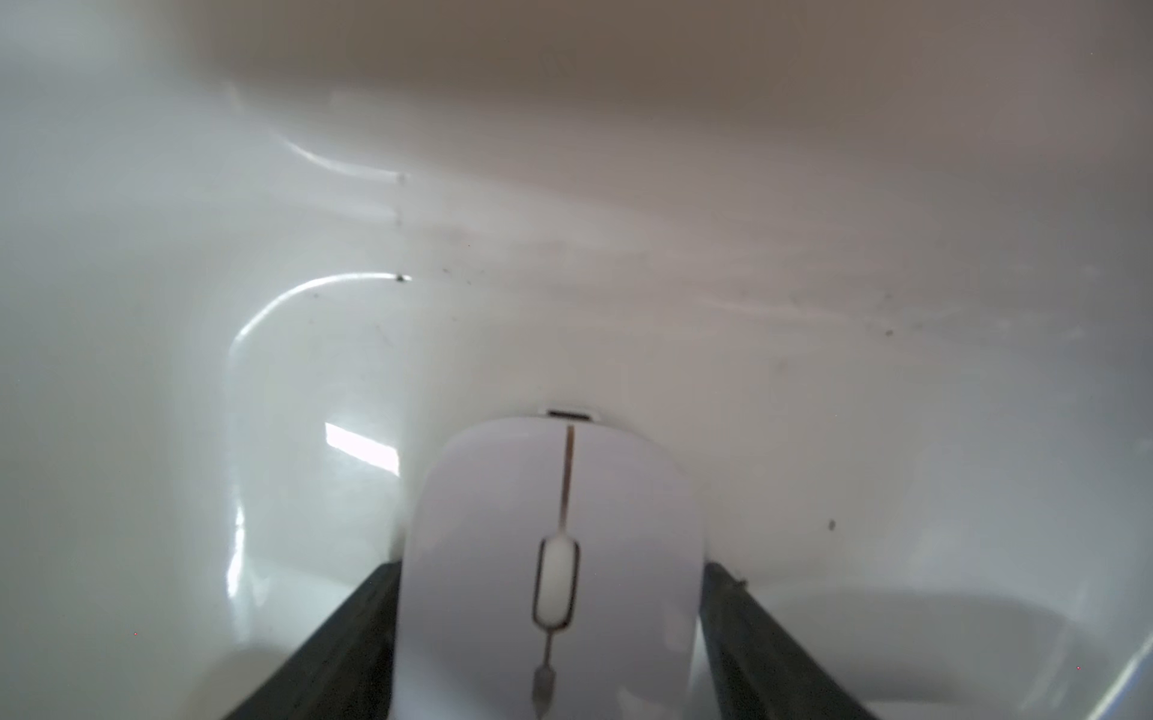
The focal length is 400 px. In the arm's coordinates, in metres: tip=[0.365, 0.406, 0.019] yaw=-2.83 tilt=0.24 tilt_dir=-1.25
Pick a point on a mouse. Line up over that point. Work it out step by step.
Mouse: at (562, 486)
Where the gripper would land: (556, 584)
Error right in the picture ≈ 0.001 m
Error up in the picture ≈ 0.031 m
Picture right, in the arm's axes = (cos(yaw), sin(yaw)) = (cos(-2.83), sin(-2.83)) = (-0.952, -0.307)
Picture up, in the arm's axes = (-sin(yaw), cos(yaw)) = (0.307, -0.952)
Move = error right × picture right + error up × picture up = 0.001 × (-0.952, -0.307) + 0.031 × (0.307, -0.952) = (0.009, -0.030) m
Target = tip + move = (0.365, 0.406) + (0.009, -0.030) = (0.374, 0.376) m
Length of the move = √(0.009² + (-0.030)²) = 0.031 m
Lined up to begin with (within 0.02 m)? 0.031 ≥ 0.02, so no
